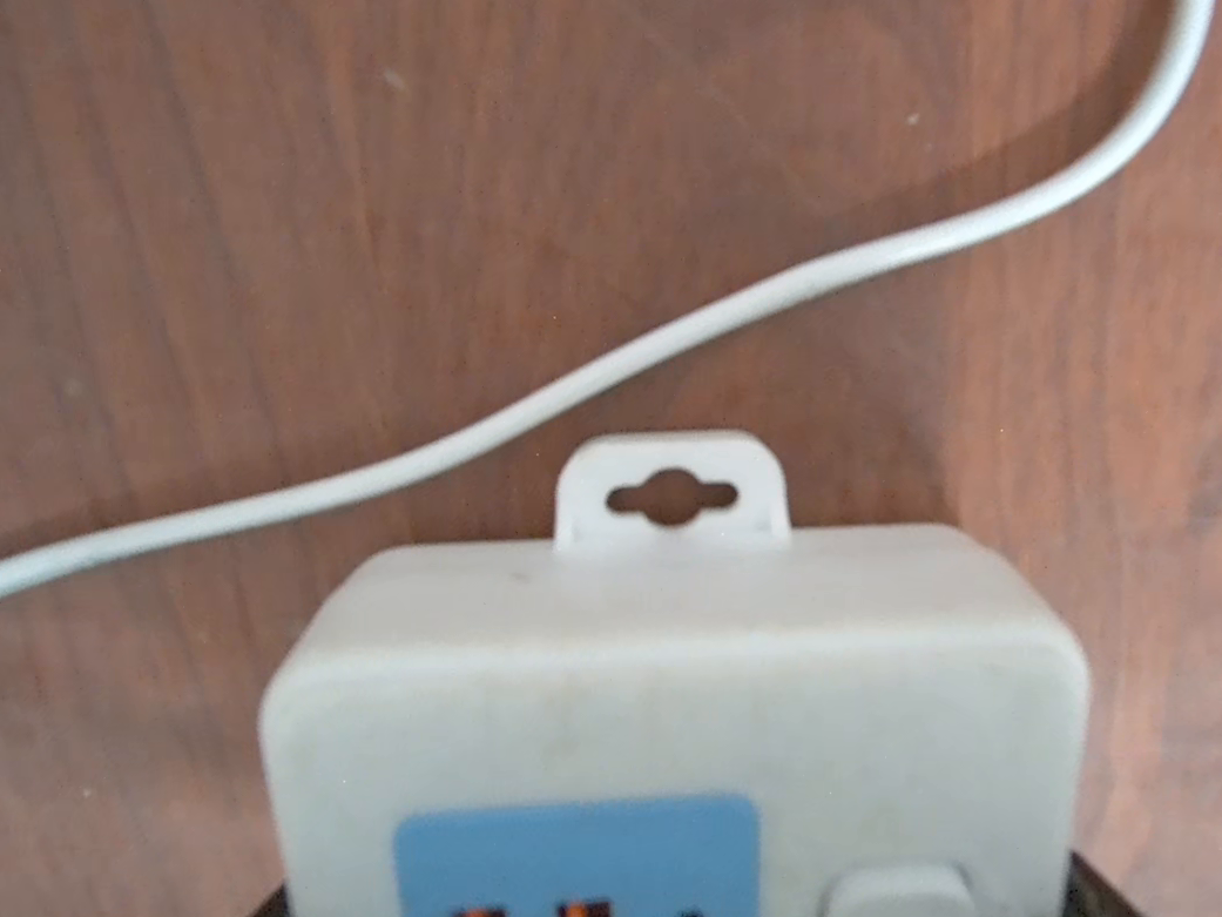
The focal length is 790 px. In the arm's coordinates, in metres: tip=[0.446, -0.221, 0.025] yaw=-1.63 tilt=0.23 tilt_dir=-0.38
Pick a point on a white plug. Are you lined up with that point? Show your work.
White plug: at (676, 777)
Where the gripper would land: (701, 867)
Error right in the picture ≈ -0.004 m
Error up in the picture ≈ 0.029 m
Picture right, in the arm's axes = (cos(yaw), sin(yaw)) = (cos(-1.63), sin(-1.63)) = (-0.059, -0.998)
Picture up, in the arm's axes = (-sin(yaw), cos(yaw)) = (0.998, -0.059)
Move = error right × picture right + error up × picture up = -0.004 × (-0.059, -0.998) + 0.029 × (0.998, -0.059) = (0.029, 0.002) m
Target = tip + move = (0.446, -0.221) + (0.029, 0.002) = (0.475, -0.219) m
Length of the move = √(0.029² + 0.002²) = 0.029 m
Lined up (within 0.02 m)? 0.029 ≥ 0.02, so no
